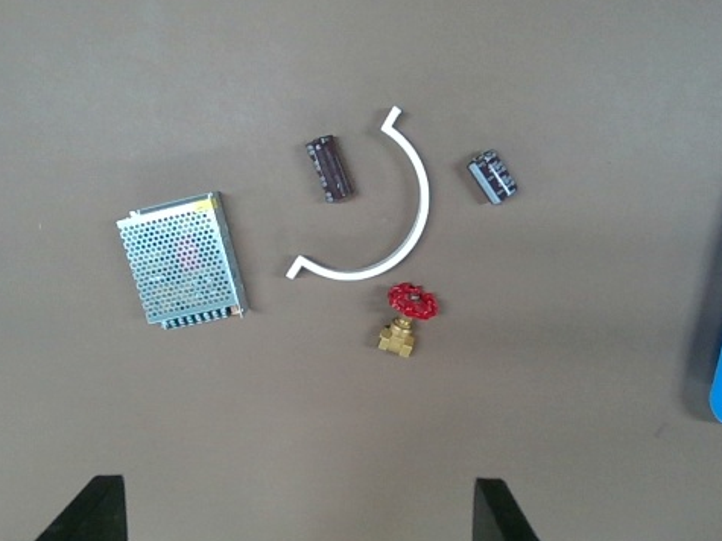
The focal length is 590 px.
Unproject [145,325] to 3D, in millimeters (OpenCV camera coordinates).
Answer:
(-237, 61, 634)

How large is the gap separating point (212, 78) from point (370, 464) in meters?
0.447

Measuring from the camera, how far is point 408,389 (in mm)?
644

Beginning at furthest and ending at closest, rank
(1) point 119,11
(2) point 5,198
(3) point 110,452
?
(3) point 110,452
(2) point 5,198
(1) point 119,11

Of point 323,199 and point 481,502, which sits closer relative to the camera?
point 481,502

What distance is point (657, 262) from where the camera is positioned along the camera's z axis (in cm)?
61.5

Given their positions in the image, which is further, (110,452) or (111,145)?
(110,452)

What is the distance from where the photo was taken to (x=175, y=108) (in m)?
0.590

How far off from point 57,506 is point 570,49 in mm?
758

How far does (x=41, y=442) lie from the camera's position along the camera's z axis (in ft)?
2.175

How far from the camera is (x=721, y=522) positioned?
67.0 cm

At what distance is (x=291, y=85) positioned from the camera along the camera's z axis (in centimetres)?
58.5

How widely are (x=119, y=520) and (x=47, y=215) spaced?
0.556 m

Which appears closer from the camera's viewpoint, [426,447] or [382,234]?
[382,234]

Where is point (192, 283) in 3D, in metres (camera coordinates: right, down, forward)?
(-0.171, 0.013, 0.589)

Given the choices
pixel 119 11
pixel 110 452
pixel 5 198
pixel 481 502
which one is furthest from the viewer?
pixel 110 452

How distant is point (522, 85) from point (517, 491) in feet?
1.439

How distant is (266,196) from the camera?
60.6 centimetres

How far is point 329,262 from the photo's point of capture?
0.619m

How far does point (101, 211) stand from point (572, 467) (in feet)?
1.919

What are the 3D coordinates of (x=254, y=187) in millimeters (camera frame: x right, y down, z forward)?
(-110, -85, 604)

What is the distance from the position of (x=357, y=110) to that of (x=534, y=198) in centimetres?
19.8

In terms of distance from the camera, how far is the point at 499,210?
0.606m
